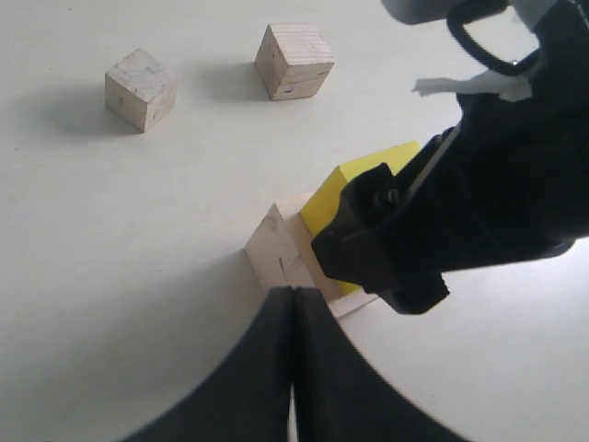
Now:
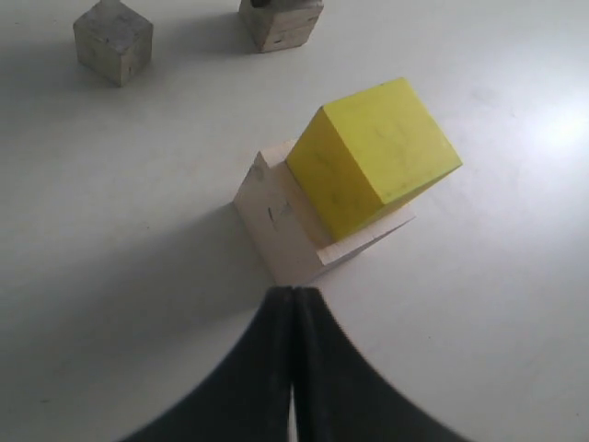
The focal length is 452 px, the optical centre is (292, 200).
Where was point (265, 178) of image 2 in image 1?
[278, 228]
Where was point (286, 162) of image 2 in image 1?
[300, 215]
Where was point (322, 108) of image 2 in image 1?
[339, 167]
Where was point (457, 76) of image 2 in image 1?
hidden
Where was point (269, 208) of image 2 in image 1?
[280, 258]
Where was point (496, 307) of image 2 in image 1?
[501, 368]
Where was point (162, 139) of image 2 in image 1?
[179, 184]
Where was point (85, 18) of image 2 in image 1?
[116, 69]
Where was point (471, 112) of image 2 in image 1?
hidden
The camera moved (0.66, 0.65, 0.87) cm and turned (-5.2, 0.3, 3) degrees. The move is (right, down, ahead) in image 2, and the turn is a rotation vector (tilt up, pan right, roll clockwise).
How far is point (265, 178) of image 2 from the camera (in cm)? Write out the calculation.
In image 1: (278, 228)
Lens distortion: small
Without the rotation = (278, 228) rotated by (5.2, -0.3, -3) degrees = (276, 188)
Parallax in x = 276 - 265 = 11 px
Pixels from centre = 276 - 292 = -16 px
Depth = (focal length · move right - pixels from centre · move ahead) / parallax = (452 · 0.66 - (-16) · 0.87) / 11 = (298.32 - (-13.92)) / 11 = 312.24 / 11 = 28.4 cm
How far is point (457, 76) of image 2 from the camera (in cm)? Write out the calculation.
In image 1: hidden, so can't triangulate
Depth ≈ 49.2 cm
